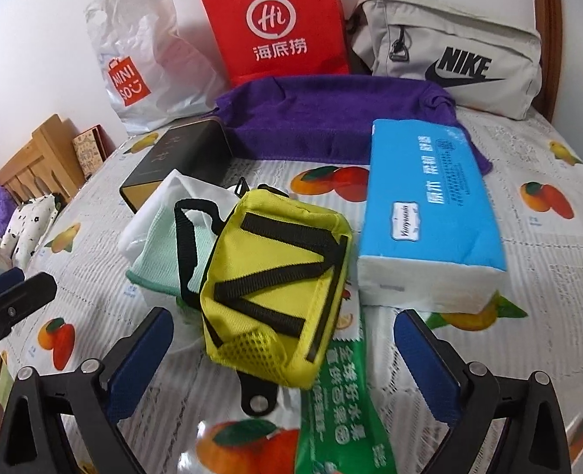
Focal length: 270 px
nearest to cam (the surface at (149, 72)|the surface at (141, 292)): surface at (141, 292)
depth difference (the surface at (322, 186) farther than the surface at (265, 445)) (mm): 138
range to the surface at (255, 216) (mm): 155
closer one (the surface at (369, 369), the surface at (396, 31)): surface at (369, 369)
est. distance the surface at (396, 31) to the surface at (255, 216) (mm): 399
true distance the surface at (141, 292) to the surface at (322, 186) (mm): 193
